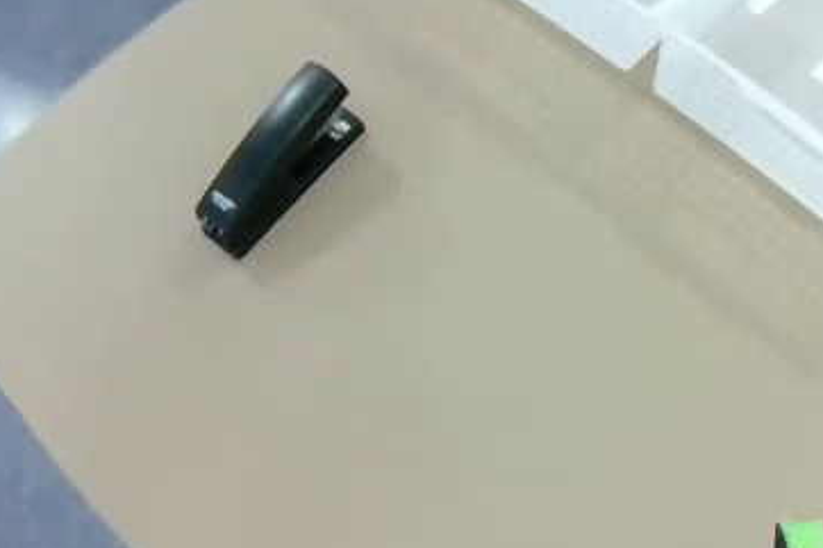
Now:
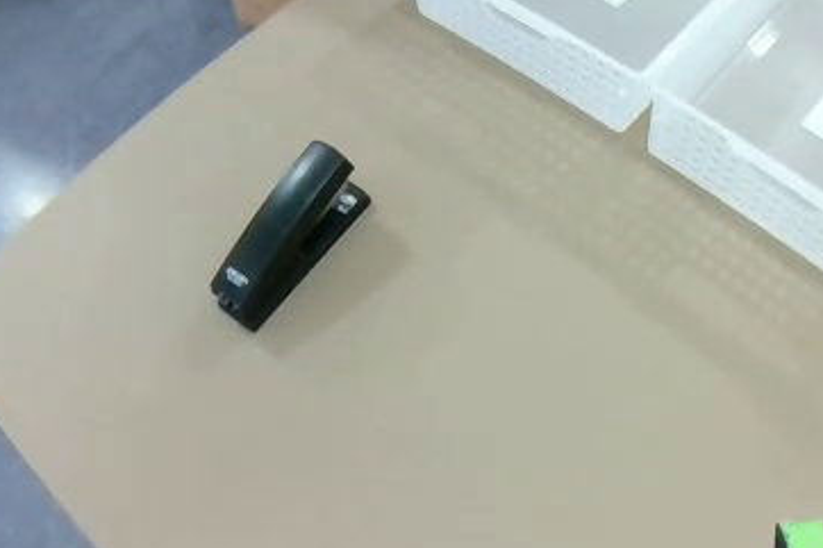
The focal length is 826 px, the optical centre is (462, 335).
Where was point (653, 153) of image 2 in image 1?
[658, 92]
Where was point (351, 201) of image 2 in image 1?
[344, 127]
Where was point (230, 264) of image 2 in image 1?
[217, 188]
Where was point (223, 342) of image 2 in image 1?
[207, 268]
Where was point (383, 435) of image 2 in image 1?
[369, 369]
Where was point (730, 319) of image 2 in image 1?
[731, 266]
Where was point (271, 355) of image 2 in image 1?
[255, 283]
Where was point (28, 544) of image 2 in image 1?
[4, 475]
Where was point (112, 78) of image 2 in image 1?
[104, 5]
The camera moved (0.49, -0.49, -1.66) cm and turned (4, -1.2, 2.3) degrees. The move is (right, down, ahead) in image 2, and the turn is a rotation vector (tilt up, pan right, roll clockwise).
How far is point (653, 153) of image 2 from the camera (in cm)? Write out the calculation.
Match in image 1: (658, 92)
Lens distortion: too large to triangulate
Estimated depth ≈ 55.8 cm
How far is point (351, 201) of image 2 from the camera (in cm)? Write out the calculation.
Match in image 1: (344, 127)
Lens distortion: small
Without the rotation = (344, 127) rotated by (-4, 1.2, -2.3) degrees = (356, 192)
Disparity in y = 192 - 201 = -9 px, too small to triangulate
Estimated depth ≈ 53.1 cm
